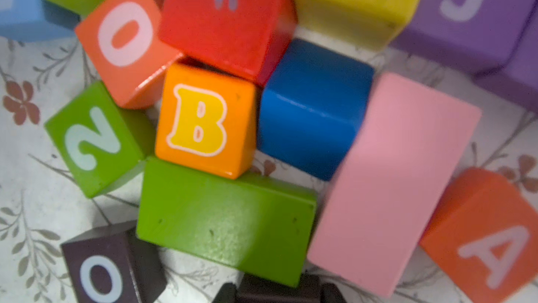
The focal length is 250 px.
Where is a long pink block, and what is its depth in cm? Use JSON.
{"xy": [391, 178], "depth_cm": 7.6}
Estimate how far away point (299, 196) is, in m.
0.083
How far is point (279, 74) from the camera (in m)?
0.077
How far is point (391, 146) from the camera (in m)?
0.075
